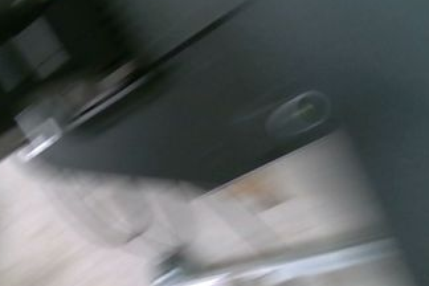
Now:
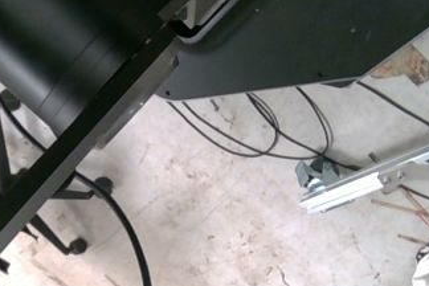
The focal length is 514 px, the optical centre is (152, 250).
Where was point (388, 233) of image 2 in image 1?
out of view
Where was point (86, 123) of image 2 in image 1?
out of view
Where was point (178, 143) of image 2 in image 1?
[45, 218]
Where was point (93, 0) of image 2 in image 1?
out of view
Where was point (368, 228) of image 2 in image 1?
out of view
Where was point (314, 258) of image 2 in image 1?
out of view
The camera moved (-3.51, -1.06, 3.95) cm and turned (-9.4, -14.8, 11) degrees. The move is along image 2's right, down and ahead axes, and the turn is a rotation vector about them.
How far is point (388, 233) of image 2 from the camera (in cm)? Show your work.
In image 1: out of view, so can't triangulate
Estimated depth ≈ 132.0 cm
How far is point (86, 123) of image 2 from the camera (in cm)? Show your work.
In image 1: out of view, so can't triangulate
Estimated depth ≈ 33.0 cm
